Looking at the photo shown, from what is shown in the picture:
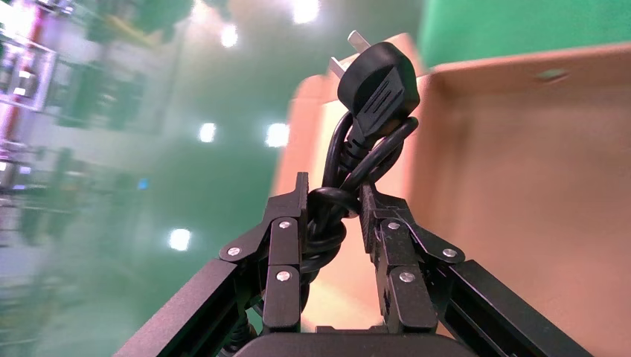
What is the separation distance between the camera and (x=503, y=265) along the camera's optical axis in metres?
0.279

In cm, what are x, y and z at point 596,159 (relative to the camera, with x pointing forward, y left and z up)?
(25.4, -22.2, 1.8)

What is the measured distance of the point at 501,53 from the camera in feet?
1.025

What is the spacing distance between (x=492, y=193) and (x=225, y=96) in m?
0.469

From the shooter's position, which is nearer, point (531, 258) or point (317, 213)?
point (317, 213)

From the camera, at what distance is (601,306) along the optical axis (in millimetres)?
238

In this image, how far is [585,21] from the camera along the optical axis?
278 mm

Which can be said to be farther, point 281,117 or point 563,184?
point 281,117

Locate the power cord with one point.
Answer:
[349, 159]

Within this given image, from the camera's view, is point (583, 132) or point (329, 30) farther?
point (329, 30)

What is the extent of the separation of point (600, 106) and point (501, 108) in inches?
2.79

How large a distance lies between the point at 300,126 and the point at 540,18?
280 mm

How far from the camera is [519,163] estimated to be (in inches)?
11.21

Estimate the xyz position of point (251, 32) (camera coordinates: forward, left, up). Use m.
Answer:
(0.575, 0.116, 0.268)

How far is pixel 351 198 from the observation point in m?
0.158

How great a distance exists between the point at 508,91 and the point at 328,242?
24.5 centimetres

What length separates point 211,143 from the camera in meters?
0.593

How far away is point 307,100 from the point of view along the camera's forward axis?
440mm
